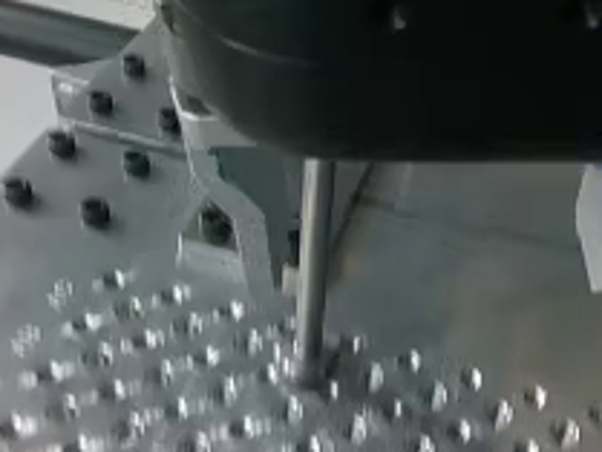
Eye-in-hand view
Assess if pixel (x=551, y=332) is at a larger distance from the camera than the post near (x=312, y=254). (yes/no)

yes

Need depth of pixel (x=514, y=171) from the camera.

34.7 cm

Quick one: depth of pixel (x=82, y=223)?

31.5 cm

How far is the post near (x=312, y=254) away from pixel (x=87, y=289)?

9.2 cm

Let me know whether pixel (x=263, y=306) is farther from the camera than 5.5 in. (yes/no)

yes

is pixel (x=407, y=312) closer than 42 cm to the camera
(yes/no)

yes

